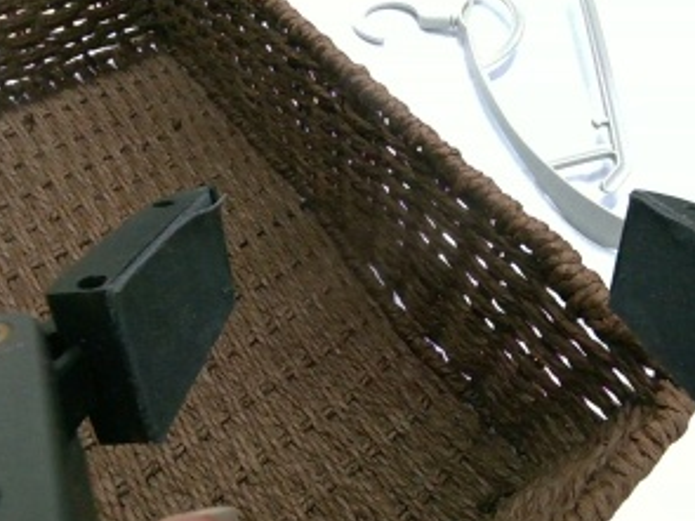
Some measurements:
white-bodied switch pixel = White-bodied switch not found.
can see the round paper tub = No.
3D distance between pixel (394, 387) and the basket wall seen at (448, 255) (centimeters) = 8.0
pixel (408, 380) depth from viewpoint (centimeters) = 24.0
